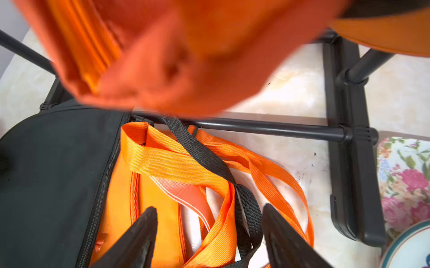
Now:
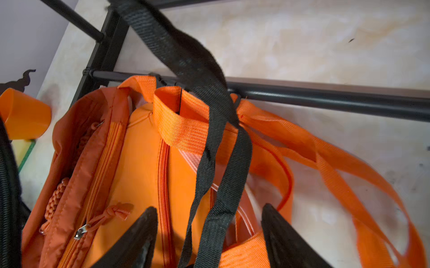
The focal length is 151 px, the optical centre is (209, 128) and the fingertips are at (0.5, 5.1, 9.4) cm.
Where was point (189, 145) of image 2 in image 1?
[150, 169]
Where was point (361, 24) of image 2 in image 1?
[274, 73]
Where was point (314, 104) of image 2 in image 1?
[249, 130]
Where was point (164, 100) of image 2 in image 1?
[131, 134]
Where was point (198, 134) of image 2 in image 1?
[158, 159]
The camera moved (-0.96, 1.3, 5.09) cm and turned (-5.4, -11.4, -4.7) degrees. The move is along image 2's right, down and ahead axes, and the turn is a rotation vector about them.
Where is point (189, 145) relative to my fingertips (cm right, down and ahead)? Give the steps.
Match in image 1: (150, 169)
Lens distortion: small
With the camera's turn undone = (150, 169) rotated by (5.4, 11.4, 4.7) degrees = (181, 149)
Parallax in x = 181 - 189 = -8 px, too small to triangulate
Estimated depth: about 17.1 cm
Right of the camera = (x - centre x) * depth / focal length = (189 - 209) * 17.1 / 151 = -2.3 cm
Down from the camera = (y - centre y) * depth / focal length = (145 - 128) * 17.1 / 151 = 1.9 cm
From the fingertips = (right, down, depth) - fingertips = (-2.3, 1.9, 17.1) - (0.5, 5.1, 9.4) = (-2.8, -3.2, 7.7) cm
Is that point where the fingertips would close? no
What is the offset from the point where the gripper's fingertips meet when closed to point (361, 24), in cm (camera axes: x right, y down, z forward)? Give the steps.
Match in image 1: (274, 73)
Lens distortion: small
With the camera's turn undone = (274, 73) rotated by (5.4, 11.4, 4.7) degrees = (323, 56)
Parallax in x = 323 - 361 = -38 px
Pixels from centre = 323 - 209 = 114 px
Depth = (focal length * move right - pixels from centre * move ahead) / parallax = (151 * (-0.96) - 114 * 5.09) / (-38) = (-144.96 - 580.26) / (-38) = -725.22 / (-38) = 19.1 cm
Right of the camera: about 19.4 cm
Down from the camera: about -12.4 cm
From the fingertips = (right, down, depth) - fingertips = (19.4, -12.4, 19.1) - (0.5, 5.1, 9.4) = (18.9, -17.5, 9.7) cm
Is that point where the fingertips would close? no
